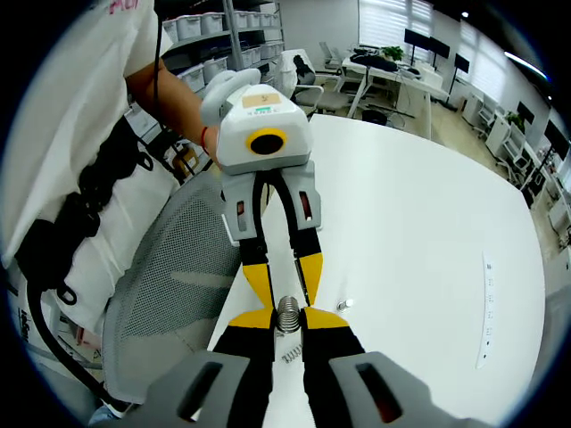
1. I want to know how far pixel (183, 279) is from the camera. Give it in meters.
0.289 m
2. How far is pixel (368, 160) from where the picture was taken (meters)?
0.474 m
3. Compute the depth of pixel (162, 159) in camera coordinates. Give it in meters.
1.215 m
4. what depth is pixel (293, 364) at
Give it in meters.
0.238 m
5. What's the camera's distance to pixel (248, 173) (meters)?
0.162 m
